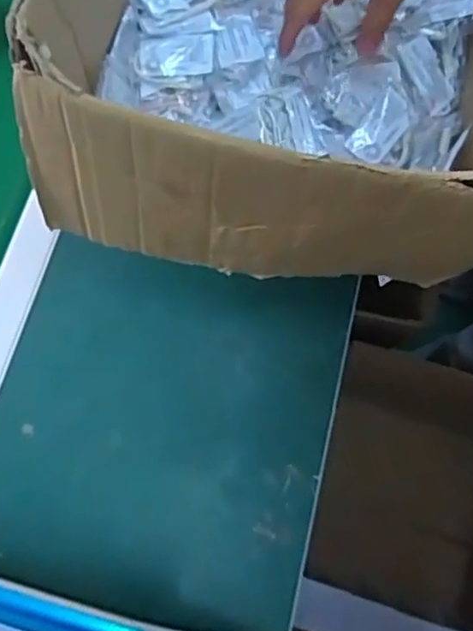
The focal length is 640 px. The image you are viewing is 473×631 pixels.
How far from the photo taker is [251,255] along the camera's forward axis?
48.1 centimetres

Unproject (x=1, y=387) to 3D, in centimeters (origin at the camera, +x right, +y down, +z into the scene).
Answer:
(-21.3, 6.1, 60.2)

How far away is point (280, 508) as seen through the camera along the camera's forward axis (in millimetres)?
593

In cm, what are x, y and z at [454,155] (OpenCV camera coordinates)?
(19.0, -14.0, 54.2)

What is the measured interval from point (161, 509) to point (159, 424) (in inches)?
2.81

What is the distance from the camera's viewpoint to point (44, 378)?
24.06 inches

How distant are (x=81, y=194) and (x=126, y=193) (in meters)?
0.04

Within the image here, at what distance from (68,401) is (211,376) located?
133mm

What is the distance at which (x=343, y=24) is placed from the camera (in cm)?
60.3

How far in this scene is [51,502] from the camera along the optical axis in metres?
0.59

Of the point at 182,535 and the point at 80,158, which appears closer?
the point at 80,158

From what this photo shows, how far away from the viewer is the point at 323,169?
0.36 metres

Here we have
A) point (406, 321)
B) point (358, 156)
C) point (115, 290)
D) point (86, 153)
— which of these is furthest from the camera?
point (406, 321)

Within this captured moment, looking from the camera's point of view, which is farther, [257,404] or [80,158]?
[257,404]

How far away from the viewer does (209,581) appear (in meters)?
0.58

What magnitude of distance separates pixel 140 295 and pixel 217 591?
0.847 ft

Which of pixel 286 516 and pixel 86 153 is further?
pixel 286 516

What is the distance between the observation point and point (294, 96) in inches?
22.14

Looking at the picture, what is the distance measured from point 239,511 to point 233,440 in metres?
0.06

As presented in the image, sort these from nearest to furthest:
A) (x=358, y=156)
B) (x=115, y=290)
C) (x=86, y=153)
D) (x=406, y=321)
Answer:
(x=86, y=153) → (x=358, y=156) → (x=115, y=290) → (x=406, y=321)

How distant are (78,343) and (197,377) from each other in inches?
4.60

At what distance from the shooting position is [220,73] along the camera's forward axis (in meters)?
0.57

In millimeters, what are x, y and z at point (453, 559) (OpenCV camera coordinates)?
(399, 434, 1293)
